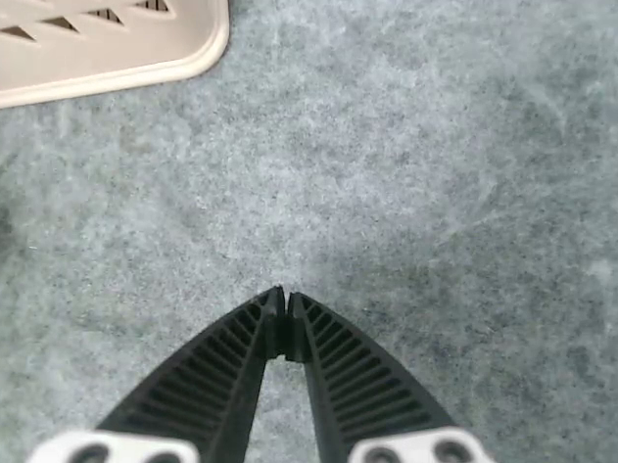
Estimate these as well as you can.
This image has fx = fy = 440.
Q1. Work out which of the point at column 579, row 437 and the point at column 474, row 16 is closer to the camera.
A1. The point at column 579, row 437

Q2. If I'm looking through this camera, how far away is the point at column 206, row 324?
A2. 15.1 cm

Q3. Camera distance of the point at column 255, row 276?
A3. 15.3 cm

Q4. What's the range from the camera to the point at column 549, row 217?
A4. 14.0 cm

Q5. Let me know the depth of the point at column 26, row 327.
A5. 16.2 cm

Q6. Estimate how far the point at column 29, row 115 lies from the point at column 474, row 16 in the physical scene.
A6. 17.6 cm

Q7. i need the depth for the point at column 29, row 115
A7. 18.0 cm

